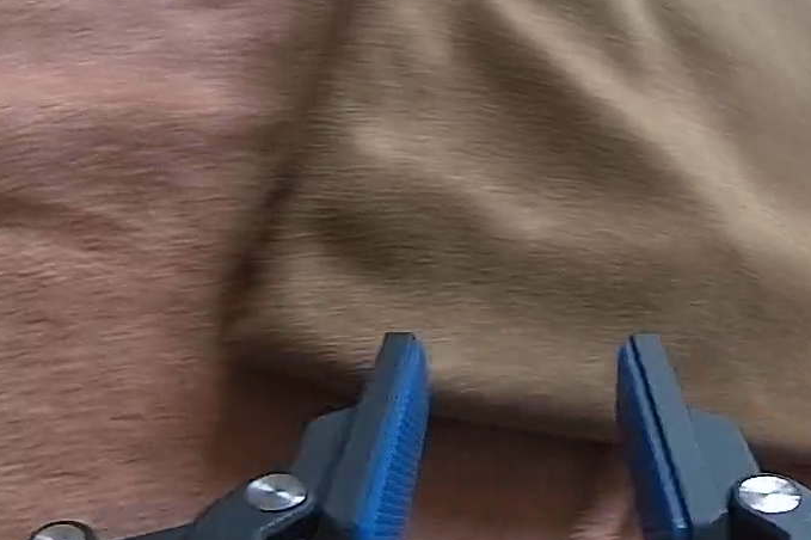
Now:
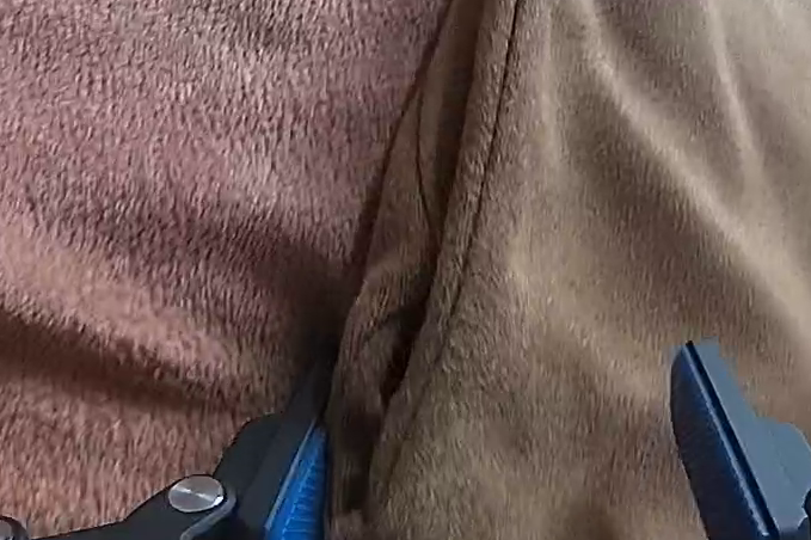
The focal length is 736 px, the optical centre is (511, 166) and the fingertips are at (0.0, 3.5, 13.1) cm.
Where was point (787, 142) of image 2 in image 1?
[699, 35]
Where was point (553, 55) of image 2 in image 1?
out of view
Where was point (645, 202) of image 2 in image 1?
[533, 85]
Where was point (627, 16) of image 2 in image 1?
out of view
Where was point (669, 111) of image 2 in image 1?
[559, 14]
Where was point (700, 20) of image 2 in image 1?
out of view
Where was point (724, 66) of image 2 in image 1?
out of view
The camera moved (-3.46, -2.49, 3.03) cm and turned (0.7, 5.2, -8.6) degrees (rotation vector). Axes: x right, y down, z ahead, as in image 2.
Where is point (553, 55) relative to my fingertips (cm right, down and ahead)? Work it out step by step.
Same point in image 1: out of view, so can't triangulate
Estimated depth ~ 13.9 cm
Right of the camera = (x - centre x) * depth / focal length = (553 - 511) * 13.9 / 736 = 0.8 cm
Down from the camera = (y - centre y) * depth / focal length = (55 - 166) * 13.9 / 736 = -2.1 cm
From the fingertips = (right, down, depth) - fingertips = (0.8, -2.1, 13.9) - (0.0, 3.5, 13.1) = (0.8, -5.6, 0.8) cm
Is that point where the fingertips would close? no
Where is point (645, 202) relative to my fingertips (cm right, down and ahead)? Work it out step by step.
Same point in image 1: (533, 85)
Lens distortion: small
With the camera's turn undone = (533, 85) rotated by (-0.7, -5.2, 8.6) degrees = (478, 93)
Parallax in x = 478 - 645 = -167 px
Pixels from centre = 478 - 511 = -33 px
Depth = (focal length * move right - pixels from centre * move ahead) / parallax = (736 * (-3.46) - (-33) * 3.03) / (-167) = (-2546.56 - (-99.99)) / (-167) = -2446.57 / (-167) = 14.7 cm
Right of the camera = (x - centre x) * depth / focal length = (645 - 511) * 14.7 / 736 = 2.7 cm
Down from the camera = (y - centre y) * depth / focal length = (202 - 166) * 14.7 / 736 = 0.7 cm
From the fingertips = (right, down, depth) - fingertips = (2.7, 0.7, 14.7) - (0.0, 3.5, 13.1) = (2.7, -2.8, 1.6) cm
Is that point where the fingertips would close? no
